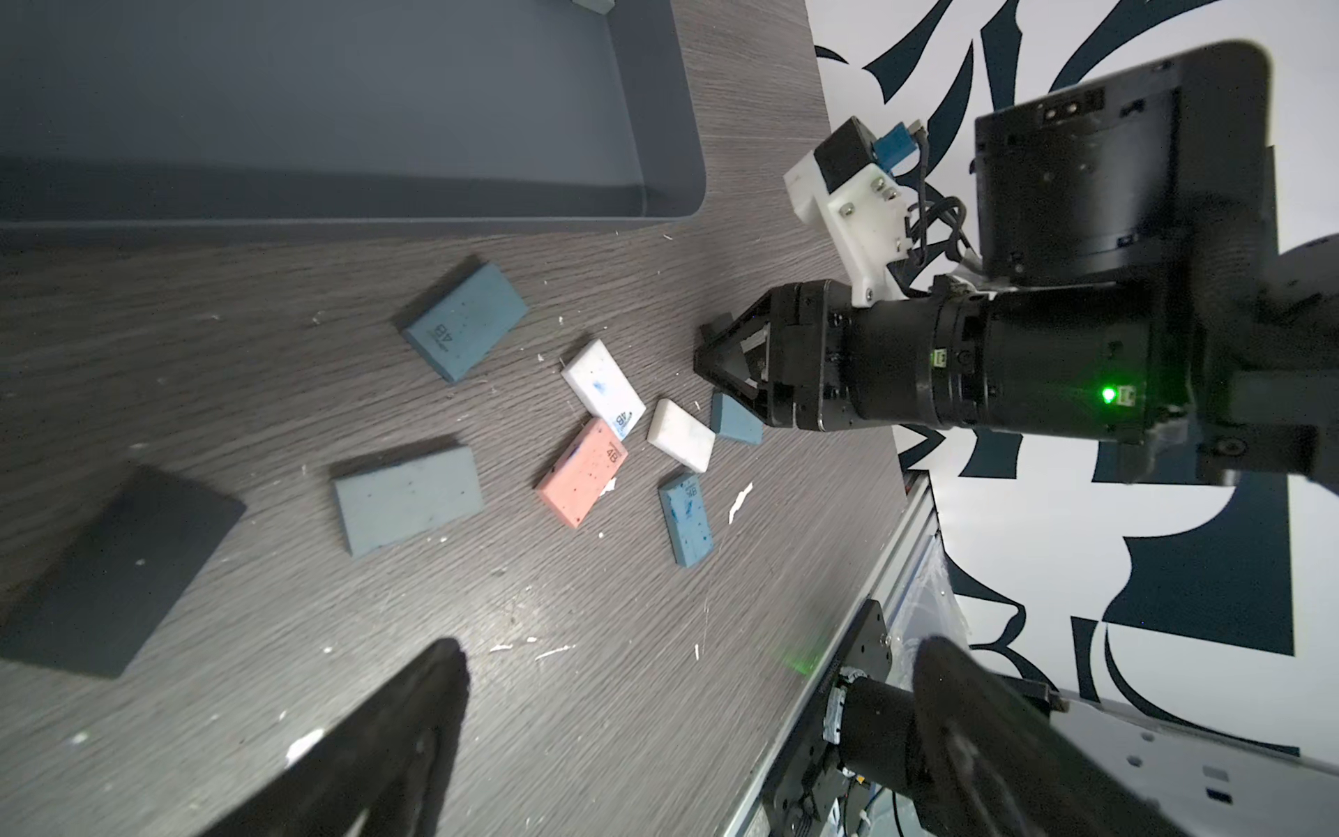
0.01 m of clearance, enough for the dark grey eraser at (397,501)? no
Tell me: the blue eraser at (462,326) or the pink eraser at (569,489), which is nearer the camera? the blue eraser
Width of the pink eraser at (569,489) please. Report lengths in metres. 0.026 m
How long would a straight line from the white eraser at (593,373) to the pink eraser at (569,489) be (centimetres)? 5.4 cm
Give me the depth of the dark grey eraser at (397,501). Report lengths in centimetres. 16.4 cm
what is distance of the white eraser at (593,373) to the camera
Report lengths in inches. 9.1 in
